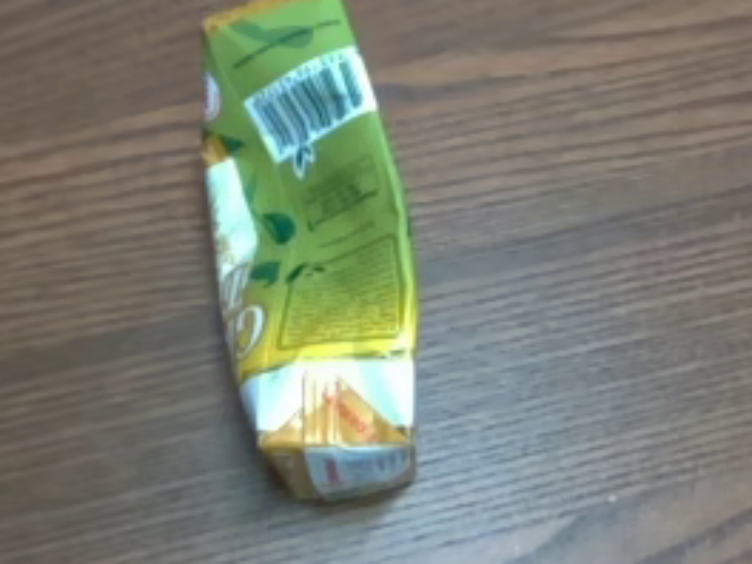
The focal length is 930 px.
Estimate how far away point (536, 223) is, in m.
0.301
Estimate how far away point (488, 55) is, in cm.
31.8
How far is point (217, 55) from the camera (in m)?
0.251
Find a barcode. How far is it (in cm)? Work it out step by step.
Position in the image: (320, 98)
Edges: (262, 142), (366, 77)
Apparent span = sqrt((366 - 262)^2 + (142 - 77)^2) = 123 px
Real span ≈ 3.2 cm
Depth = focal length * real span / apparent span = 930 * 3.2 / 123 = 24.2 cm
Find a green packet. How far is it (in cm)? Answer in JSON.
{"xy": [306, 192], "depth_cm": 24.0}
